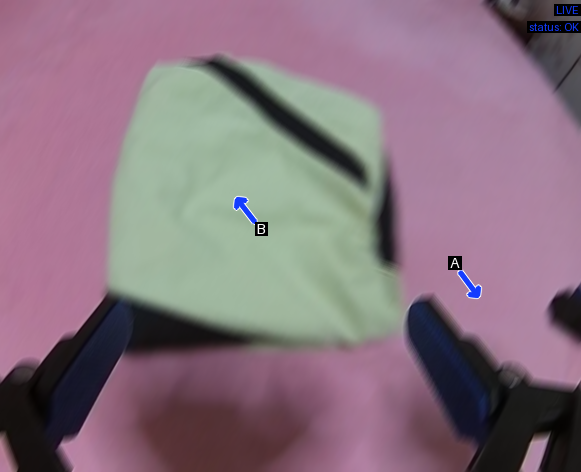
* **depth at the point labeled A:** 37.0 centimeters
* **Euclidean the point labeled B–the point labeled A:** 30.5 centimeters
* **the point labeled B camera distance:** 31.1 centimeters
